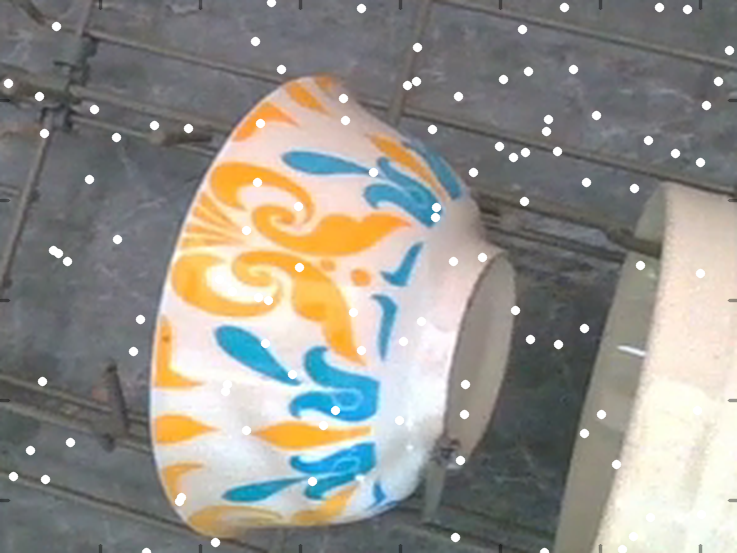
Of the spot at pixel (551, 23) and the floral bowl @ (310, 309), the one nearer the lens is the floral bowl @ (310, 309).
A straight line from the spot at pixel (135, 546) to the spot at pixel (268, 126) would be 18 centimetres long.
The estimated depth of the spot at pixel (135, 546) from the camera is 33 centimetres.
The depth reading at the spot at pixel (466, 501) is 33 centimetres.
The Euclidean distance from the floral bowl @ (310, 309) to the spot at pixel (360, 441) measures 3 centimetres.
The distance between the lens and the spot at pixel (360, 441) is 21 centimetres.
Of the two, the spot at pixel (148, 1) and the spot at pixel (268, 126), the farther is the spot at pixel (148, 1).
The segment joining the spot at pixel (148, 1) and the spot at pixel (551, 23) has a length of 15 centimetres.
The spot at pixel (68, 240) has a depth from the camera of 34 centimetres.
